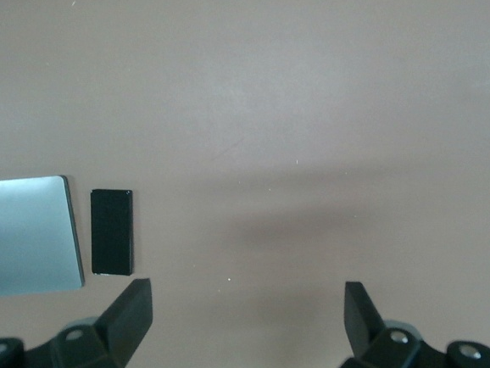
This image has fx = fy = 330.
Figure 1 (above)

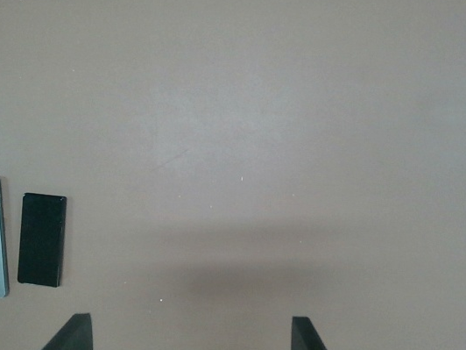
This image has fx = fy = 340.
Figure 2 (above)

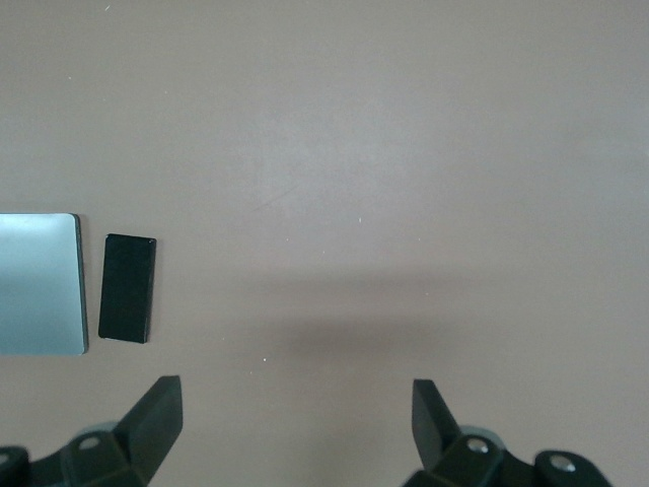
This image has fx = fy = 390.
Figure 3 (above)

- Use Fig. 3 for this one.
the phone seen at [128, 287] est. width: 2.9 inches
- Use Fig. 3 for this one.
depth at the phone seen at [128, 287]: 22.4 inches
